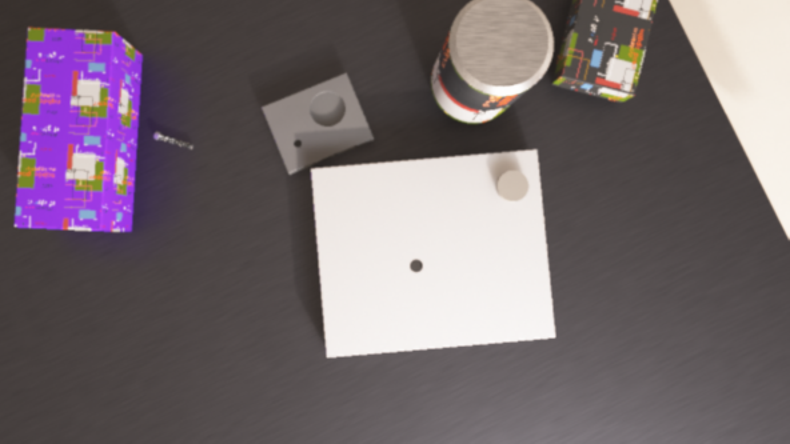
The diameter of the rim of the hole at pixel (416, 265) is 1.0 cm.
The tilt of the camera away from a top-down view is 3°.
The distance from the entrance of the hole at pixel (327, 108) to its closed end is 0.5 cm.
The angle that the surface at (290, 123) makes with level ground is 0°.
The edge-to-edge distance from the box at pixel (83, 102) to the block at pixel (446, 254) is 13.9 cm.
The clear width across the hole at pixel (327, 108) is 2.8 cm.
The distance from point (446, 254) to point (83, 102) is 28.2 cm.
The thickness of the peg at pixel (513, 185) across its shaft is 2.3 cm.
